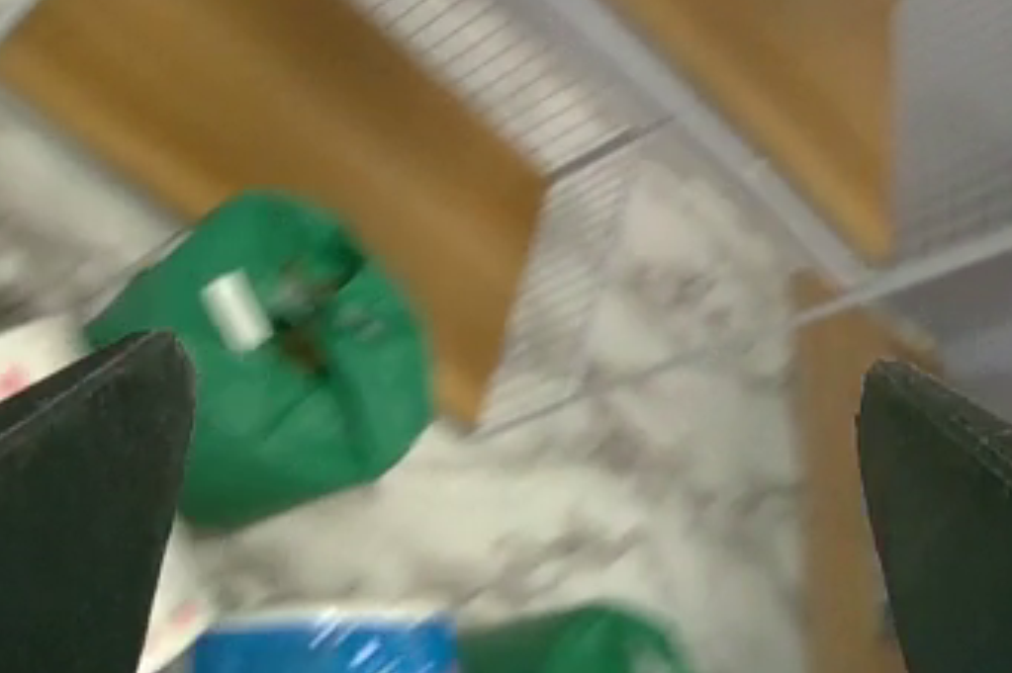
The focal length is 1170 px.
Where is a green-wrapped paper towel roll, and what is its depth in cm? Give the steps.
Position in the image: (304, 342)
Edges: (200, 227), (340, 488)
Span in the image = sqrt((340 - 200)^2 + (488 - 227)^2) = 296 px
Physical span ≈ 10.6 cm
Distance from the camera = focal length * physical span / span in the image = 1170 * 10.6 / 296 = 41.9 cm
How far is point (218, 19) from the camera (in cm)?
57.6
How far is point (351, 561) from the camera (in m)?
0.541
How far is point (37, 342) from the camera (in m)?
0.363
